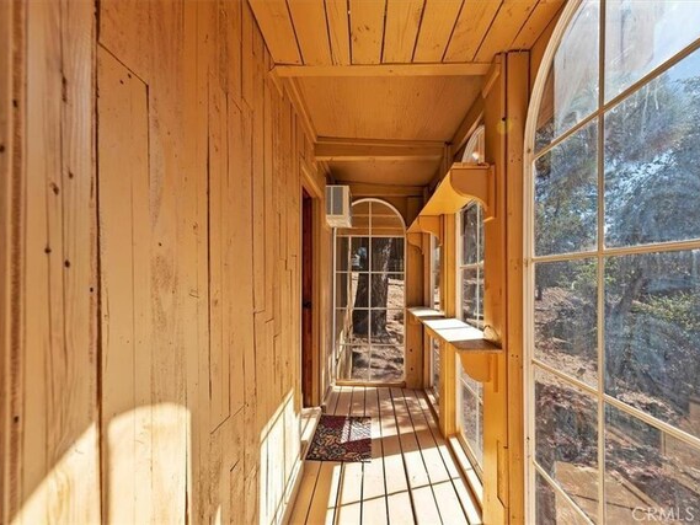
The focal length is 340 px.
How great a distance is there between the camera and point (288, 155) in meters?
1.73

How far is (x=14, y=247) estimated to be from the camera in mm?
405

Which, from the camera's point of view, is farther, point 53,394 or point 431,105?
point 431,105

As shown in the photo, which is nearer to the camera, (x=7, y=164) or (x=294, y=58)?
(x=7, y=164)

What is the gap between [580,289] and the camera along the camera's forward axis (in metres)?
1.00

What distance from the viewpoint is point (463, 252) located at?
7.36 feet

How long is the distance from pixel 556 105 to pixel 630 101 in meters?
0.35

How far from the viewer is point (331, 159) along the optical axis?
2.53 meters

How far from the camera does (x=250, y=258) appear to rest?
118cm

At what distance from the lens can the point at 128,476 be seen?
1.94ft

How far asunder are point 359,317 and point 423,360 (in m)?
0.79

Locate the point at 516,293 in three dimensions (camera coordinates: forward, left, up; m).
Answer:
(1.29, -0.63, -0.12)

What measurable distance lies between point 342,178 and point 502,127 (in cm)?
232

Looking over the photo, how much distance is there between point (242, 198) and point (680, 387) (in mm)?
1193

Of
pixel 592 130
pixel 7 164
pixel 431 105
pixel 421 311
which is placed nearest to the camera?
pixel 7 164

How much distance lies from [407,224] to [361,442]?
217cm

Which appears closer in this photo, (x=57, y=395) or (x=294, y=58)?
(x=57, y=395)

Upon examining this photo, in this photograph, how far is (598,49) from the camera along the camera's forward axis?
37.4 inches

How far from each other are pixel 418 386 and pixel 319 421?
4.07 ft

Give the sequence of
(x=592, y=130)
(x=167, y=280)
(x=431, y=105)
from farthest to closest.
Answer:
(x=431, y=105)
(x=592, y=130)
(x=167, y=280)

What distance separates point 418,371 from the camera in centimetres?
350

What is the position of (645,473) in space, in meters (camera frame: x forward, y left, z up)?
(0.75, -0.66, -0.47)

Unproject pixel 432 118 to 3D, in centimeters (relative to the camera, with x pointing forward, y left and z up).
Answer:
(214, -52, 90)
